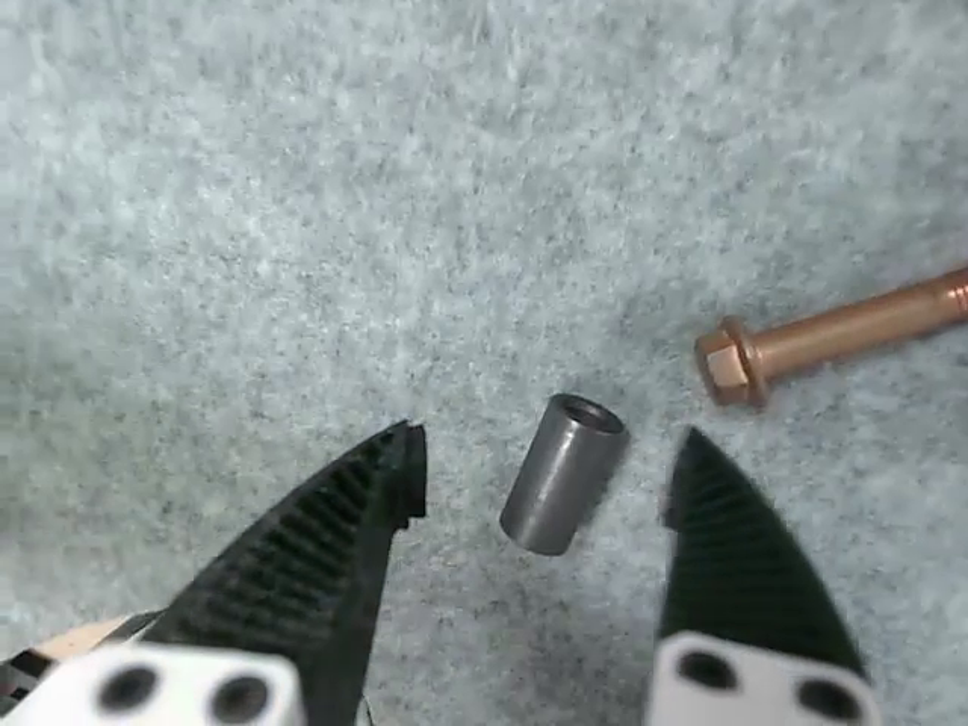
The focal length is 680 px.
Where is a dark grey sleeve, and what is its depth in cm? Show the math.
Pixel: (563, 472)
Opposite edges: (534, 551), (596, 403)
Span in the image = sqrt((596 - 534)^2 + (551 - 403)^2) = 160 px
True span ≈ 3.7 cm
Distance from the camera = focal length * true span / span in the image = 680 * 3.7 / 160 = 15.7 cm
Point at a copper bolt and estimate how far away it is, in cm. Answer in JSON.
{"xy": [823, 336], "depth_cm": 13.8}
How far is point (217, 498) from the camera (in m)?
0.188
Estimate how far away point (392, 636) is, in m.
0.189
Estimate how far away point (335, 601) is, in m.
0.090
